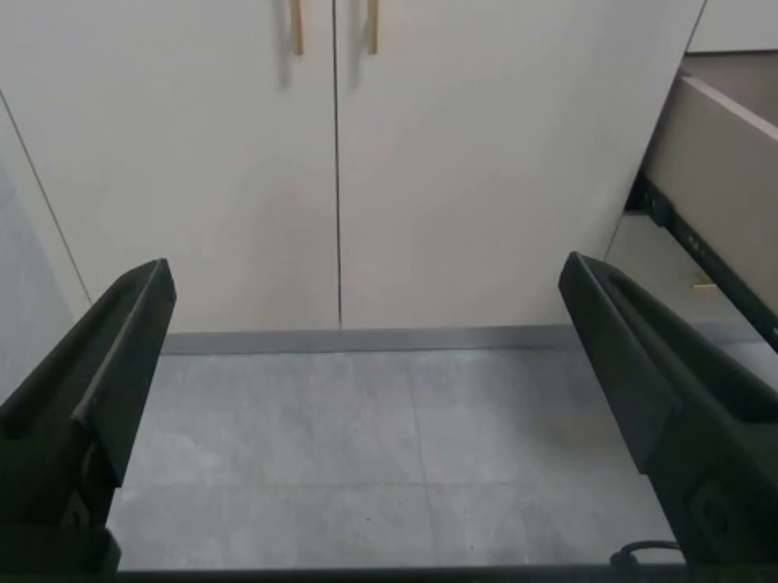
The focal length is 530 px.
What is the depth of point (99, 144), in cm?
66.9
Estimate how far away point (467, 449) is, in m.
0.861
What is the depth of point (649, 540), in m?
0.750
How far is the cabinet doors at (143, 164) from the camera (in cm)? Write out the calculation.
Real size: about 39.2 cm
Edges: (35, 166), (335, 162)
Size in pixels = sqrt((335 - 35)^2 + (166 - 162)^2) = 300 px
Depth = focal length * real size / size in pixels = 530 * 39.2 / 300 = 69.3 cm
